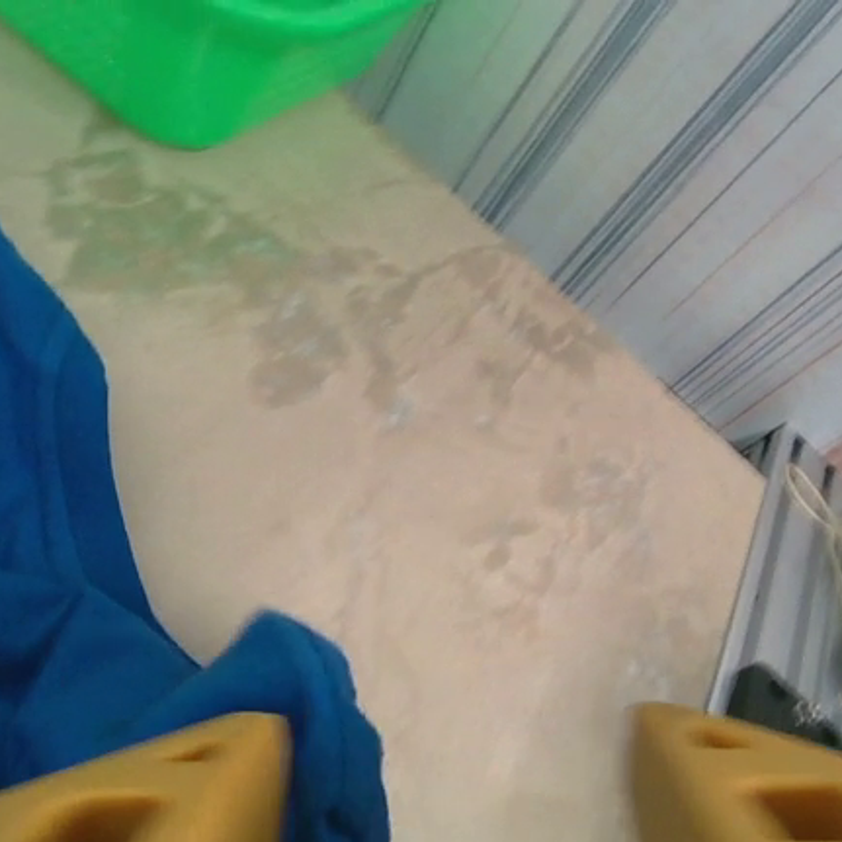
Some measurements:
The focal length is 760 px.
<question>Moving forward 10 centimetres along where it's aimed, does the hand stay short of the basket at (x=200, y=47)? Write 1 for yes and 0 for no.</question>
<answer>1</answer>
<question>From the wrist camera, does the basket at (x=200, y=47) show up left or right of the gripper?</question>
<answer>left</answer>
